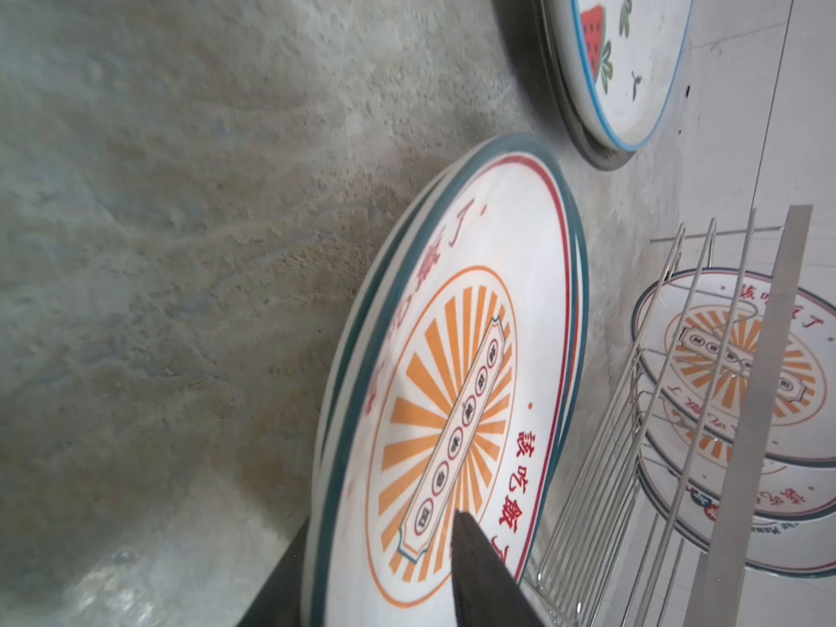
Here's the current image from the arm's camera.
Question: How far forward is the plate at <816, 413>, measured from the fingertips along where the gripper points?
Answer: 6.2in

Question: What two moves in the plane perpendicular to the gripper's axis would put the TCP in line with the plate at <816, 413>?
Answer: 13.2in to the right and 3.8in down

